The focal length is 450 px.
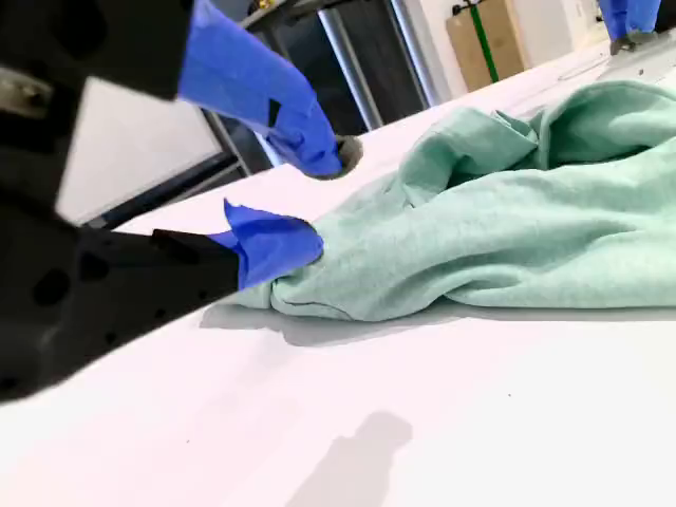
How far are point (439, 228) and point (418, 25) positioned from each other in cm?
188.3

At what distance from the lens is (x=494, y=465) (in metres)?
0.10

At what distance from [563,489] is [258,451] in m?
0.08

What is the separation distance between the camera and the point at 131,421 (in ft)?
0.61

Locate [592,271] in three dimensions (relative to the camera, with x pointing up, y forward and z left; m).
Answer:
(-0.008, 0.127, -0.063)

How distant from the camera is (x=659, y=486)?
0.08 meters

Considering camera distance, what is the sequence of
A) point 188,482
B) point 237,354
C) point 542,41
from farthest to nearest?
point 542,41 > point 237,354 > point 188,482

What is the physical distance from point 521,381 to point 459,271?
0.155 ft

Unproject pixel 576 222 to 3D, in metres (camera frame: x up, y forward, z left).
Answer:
(0.008, 0.146, -0.068)

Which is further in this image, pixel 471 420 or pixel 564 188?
pixel 564 188

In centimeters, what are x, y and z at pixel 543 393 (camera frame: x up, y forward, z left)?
(-3.8, 10.8, -4.3)

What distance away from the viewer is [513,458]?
97 mm

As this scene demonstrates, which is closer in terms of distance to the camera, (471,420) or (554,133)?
(471,420)

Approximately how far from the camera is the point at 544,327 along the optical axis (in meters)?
0.13

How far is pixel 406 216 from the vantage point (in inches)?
6.76

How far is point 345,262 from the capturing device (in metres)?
0.17

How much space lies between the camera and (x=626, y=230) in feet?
0.47

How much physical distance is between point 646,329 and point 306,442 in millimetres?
94

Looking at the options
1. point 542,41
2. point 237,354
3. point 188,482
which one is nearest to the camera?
point 188,482

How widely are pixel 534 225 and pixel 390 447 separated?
0.09m

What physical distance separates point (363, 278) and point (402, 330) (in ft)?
0.08

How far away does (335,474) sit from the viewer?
4.47 inches

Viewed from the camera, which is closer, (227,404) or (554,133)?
(227,404)
